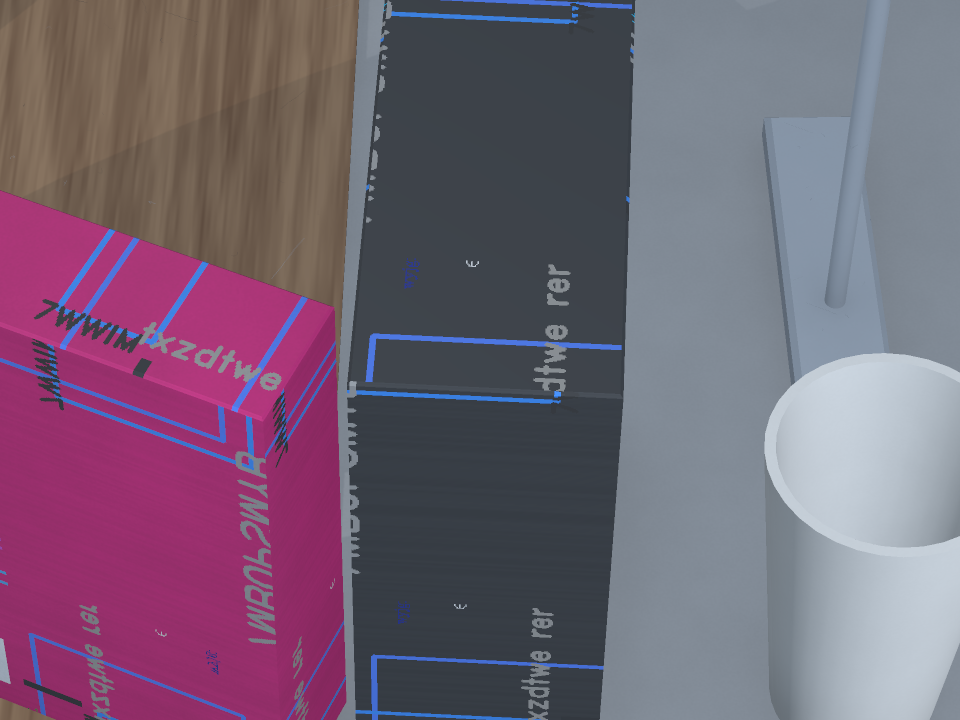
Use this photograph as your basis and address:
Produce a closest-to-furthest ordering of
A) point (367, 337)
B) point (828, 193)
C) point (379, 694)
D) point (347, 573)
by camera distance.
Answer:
point (367, 337) → point (379, 694) → point (347, 573) → point (828, 193)

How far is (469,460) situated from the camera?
0.785 m

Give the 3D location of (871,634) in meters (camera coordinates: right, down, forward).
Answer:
(0.103, 0.072, 0.882)

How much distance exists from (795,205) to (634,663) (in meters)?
0.176

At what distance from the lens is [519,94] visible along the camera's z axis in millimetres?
824

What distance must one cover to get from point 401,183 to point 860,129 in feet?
0.690

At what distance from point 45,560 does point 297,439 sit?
0.097 metres

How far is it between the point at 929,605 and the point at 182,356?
0.691 ft

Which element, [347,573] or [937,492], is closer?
[937,492]

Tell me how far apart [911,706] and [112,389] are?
251mm

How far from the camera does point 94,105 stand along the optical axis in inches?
43.11

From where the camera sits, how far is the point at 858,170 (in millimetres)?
983

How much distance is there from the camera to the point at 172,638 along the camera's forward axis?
882 millimetres

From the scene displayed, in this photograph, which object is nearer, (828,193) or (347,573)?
(347,573)

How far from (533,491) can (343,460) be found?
8.64 inches

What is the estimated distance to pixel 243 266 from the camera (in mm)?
1051

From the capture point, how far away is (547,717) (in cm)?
86.6

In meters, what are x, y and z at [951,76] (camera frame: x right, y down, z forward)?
(0.156, -0.094, 1.112)

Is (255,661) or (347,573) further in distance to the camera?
(347,573)

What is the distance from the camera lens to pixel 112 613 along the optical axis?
88.6 centimetres

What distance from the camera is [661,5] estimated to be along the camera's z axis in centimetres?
113.1

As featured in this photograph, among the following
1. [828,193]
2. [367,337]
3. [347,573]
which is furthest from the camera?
[828,193]

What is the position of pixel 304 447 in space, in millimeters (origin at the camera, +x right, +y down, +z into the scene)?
(-43, 22, 829)
